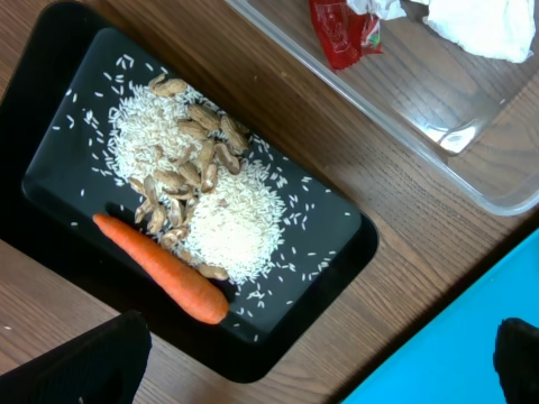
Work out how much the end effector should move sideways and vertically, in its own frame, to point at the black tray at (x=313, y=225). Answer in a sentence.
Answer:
In the gripper's own frame, pointing the fingers straight at the black tray at (x=313, y=225) calls for a shift of 0.8cm to the left and 7.8cm down.
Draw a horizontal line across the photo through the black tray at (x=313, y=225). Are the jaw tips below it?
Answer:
Yes.
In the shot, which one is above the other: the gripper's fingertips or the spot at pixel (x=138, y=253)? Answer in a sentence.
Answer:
In the shot, the spot at pixel (x=138, y=253) is above the gripper's fingertips.
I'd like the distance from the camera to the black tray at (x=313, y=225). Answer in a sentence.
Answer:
The z-distance from the camera to the black tray at (x=313, y=225) is 30.3cm.
